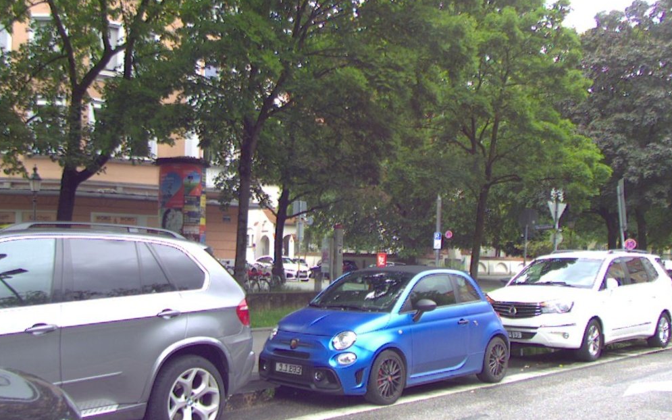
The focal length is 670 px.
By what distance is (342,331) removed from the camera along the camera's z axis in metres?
7.18

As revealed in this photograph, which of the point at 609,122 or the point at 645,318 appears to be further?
the point at 609,122

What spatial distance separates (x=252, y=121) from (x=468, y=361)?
798 centimetres

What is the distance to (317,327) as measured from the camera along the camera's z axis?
7.36 m

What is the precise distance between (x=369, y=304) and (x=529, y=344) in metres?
4.61

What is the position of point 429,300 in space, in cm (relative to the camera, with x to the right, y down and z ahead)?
(119, 114, 887)

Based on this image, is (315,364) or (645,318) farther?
(645,318)

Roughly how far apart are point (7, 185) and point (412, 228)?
2853 cm

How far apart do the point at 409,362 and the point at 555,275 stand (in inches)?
266

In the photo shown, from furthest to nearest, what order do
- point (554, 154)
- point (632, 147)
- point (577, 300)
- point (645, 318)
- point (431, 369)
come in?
point (632, 147)
point (554, 154)
point (645, 318)
point (577, 300)
point (431, 369)

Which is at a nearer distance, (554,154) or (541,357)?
(541,357)

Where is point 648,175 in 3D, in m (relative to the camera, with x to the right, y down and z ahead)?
(13.68, -1.38, 32.03)

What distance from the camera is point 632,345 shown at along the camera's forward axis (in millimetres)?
13414

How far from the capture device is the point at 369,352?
7.11 metres

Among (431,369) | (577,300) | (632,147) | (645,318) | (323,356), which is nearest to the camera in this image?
(323,356)

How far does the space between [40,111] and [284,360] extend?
1479 centimetres

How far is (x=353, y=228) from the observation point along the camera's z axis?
158 feet

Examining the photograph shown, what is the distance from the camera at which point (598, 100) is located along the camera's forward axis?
109 feet

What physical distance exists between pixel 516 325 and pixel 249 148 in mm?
6544

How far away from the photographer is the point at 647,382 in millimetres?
9131

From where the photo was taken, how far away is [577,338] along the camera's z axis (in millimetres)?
11031

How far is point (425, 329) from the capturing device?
7761mm

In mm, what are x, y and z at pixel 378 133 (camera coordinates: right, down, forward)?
(761, -1370, 12966)
